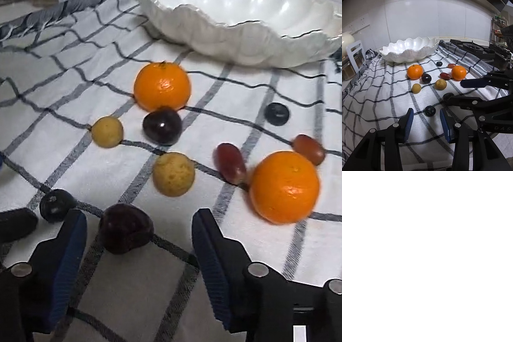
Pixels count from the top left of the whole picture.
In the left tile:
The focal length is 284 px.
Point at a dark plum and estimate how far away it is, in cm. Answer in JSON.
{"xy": [125, 228], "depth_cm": 14.1}
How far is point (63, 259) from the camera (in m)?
0.087
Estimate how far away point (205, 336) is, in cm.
11.3
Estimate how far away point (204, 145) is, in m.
0.210
